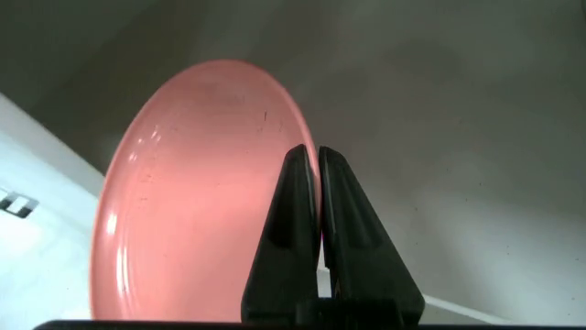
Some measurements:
Q1. Depth comparison between the spot at (470, 157) and the spot at (557, 236): which is farther?
A1. It would be the spot at (470, 157).

Q2. Say which is nearer to the lens: the spot at (243, 149) or the spot at (577, 246).
A2. The spot at (243, 149) is nearer.

Q3. Tell me the distance from the viewpoint to the spot at (189, 88). [inches]
A3. About 6.7 inches from the camera.

Q4. Can you tell how far the spot at (332, 136) is from the camera? [inches]
A4. Its depth is about 12.9 inches.

Q5. Please tell me the depth of the spot at (518, 115) as seen from the camera. [inches]
A5. Its depth is about 11.4 inches.

Q6. Any idea how far the spot at (332, 136) is from the spot at (557, 236)? [inches]
A6. Best guess: 8.1 inches.

